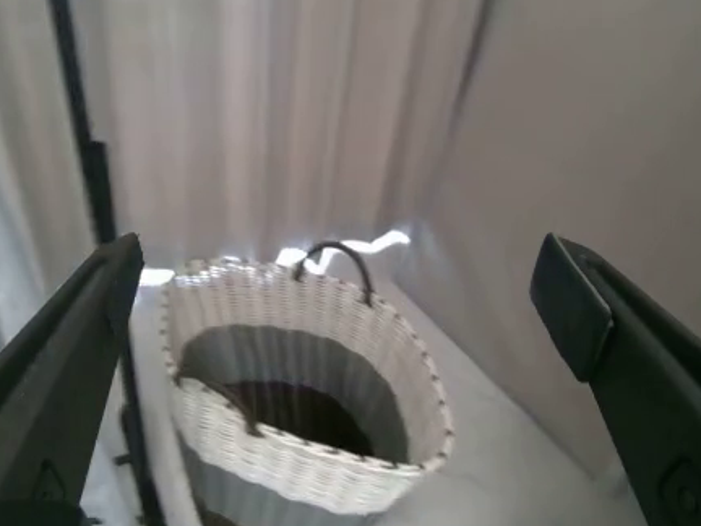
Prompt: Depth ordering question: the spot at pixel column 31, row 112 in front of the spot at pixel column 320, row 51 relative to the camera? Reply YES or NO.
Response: YES

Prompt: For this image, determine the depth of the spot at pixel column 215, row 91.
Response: About 1.28 m

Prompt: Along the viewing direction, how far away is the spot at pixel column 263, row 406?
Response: About 1.10 m

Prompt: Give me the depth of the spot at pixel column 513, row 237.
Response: About 1.36 m

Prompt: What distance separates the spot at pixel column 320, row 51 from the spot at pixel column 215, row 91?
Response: About 0.30 m

